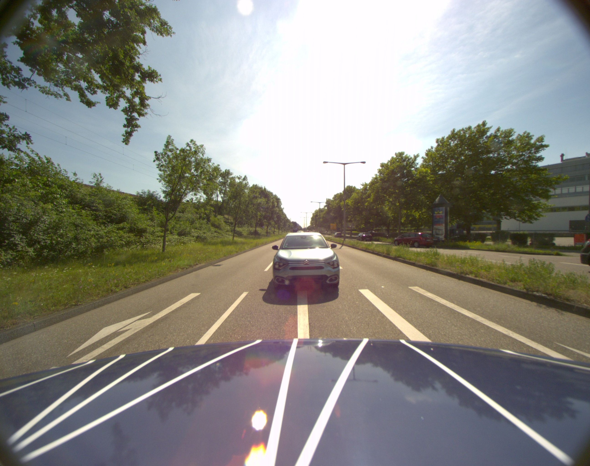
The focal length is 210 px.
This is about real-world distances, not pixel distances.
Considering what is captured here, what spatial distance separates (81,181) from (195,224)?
10762 mm

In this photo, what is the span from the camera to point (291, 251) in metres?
7.22

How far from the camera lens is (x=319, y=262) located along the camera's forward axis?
5.17m

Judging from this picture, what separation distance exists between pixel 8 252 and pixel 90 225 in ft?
12.7

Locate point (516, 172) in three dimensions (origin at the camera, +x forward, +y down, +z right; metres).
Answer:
(25.35, -7.66, 26.93)

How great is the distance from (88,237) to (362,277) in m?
14.9

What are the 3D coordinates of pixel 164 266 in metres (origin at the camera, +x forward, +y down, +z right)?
(9.03, 1.35, -5.72)

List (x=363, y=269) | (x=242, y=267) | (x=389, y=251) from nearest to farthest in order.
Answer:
(x=363, y=269)
(x=242, y=267)
(x=389, y=251)

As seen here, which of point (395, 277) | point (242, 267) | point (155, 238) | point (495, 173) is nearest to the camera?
point (395, 277)

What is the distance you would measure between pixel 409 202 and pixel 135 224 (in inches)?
1147

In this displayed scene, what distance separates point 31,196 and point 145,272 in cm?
733

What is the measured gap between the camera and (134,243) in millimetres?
14002

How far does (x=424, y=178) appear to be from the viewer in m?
25.4

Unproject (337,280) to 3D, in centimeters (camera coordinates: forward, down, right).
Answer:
(503, 109, 101)

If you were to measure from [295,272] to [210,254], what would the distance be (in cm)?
1015

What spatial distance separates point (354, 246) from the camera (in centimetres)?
1790

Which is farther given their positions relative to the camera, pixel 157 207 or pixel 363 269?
pixel 157 207

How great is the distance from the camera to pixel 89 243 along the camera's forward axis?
36.4ft

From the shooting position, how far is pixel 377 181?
1204 inches

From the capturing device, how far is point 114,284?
6008 millimetres

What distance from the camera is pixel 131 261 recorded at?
34.5 ft

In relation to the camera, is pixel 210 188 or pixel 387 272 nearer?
pixel 387 272

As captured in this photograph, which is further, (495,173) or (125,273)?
(495,173)
